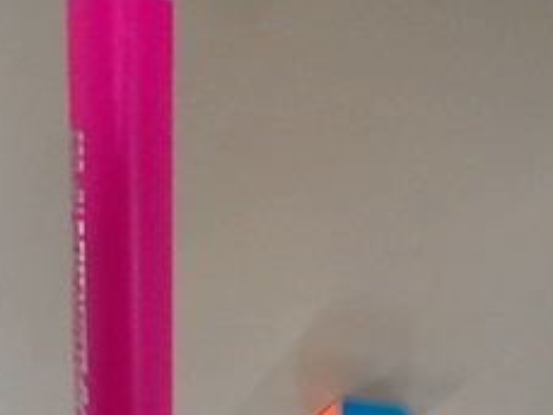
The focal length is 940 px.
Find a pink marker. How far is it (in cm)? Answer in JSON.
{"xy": [121, 336], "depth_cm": 12.5}
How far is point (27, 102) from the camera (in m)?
0.410
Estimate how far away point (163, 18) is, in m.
0.117
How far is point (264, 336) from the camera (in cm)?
60.3
